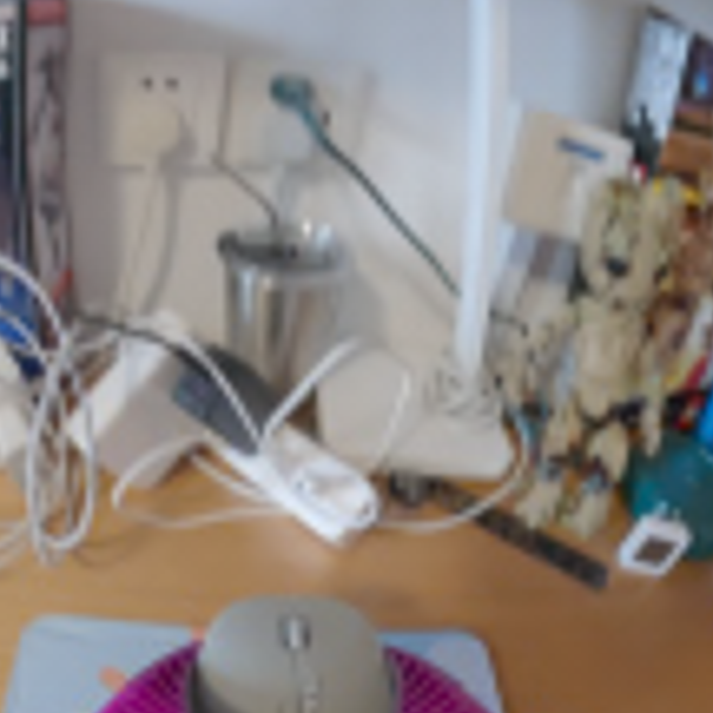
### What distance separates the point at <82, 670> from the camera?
~223 mm

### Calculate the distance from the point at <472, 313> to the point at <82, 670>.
~314 mm

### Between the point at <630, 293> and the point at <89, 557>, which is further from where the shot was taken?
the point at <630, 293>

